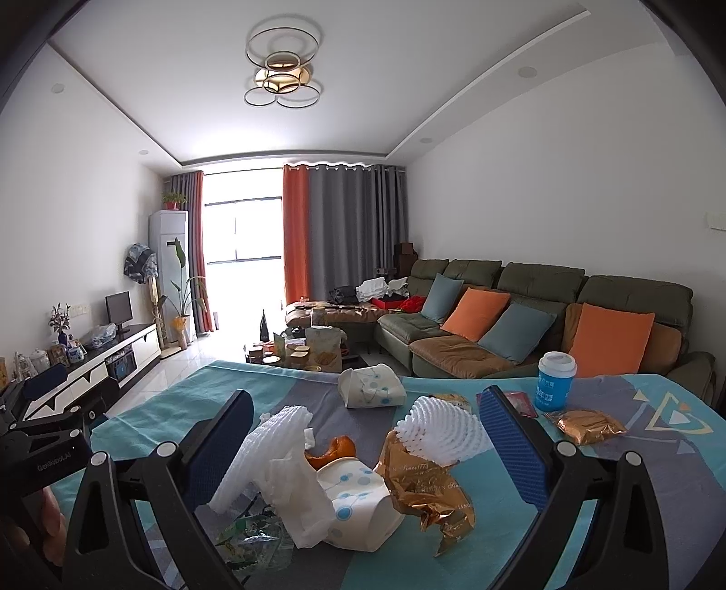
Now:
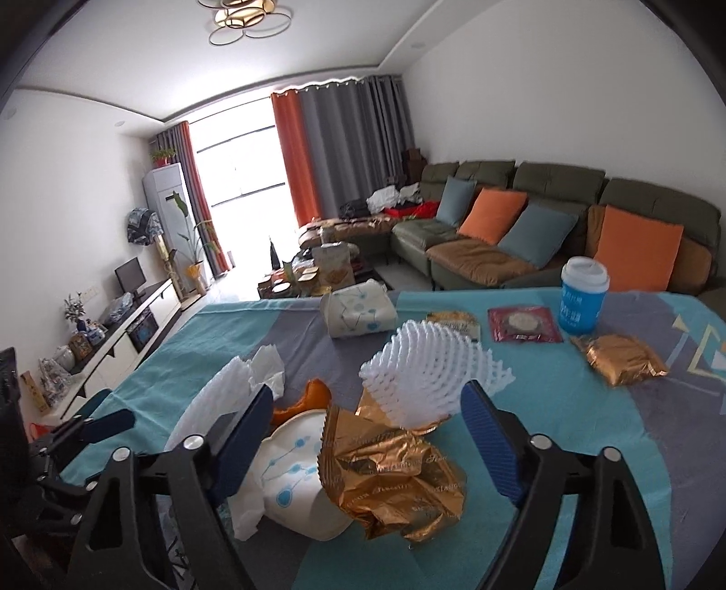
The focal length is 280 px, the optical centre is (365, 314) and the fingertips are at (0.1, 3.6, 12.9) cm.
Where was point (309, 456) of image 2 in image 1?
[355, 487]
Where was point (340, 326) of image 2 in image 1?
[359, 399]
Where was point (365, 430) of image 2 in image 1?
[409, 462]
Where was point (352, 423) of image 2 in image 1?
[400, 457]
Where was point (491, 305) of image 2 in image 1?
[479, 391]
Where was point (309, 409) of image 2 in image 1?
[343, 456]
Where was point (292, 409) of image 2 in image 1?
[326, 456]
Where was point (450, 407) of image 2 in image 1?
[458, 455]
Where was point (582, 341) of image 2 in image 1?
[553, 415]
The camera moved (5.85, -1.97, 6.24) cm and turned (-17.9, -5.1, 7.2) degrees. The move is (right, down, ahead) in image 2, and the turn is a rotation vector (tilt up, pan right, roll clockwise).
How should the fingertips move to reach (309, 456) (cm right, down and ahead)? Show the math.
In image 1: (355, 487)
Lens distortion: too large to triangulate
Estimated depth ~ 15.5 cm
Right of the camera ~ -3.4 cm
Down from the camera ~ 8.8 cm
Offset = (right, down, depth) - fingertips = (-3.4, 8.8, 15.5) - (0.1, 3.6, 12.9) = (-3.5, 5.2, 2.6) cm
Would closing now pinch that exact spot? no
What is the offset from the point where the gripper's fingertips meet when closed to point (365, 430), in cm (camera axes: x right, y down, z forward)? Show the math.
In image 1: (409, 462)
Lens distortion: too large to triangulate
Estimated depth ~ 14.1 cm
Right of the camera ~ 0.0 cm
Down from the camera ~ 6.2 cm
Offset = (right, down, depth) - fingertips = (0.0, 6.2, 14.1) - (0.1, 3.6, 12.9) = (-0.1, 2.6, 1.2) cm
Would closing now pinch that exact spot? no
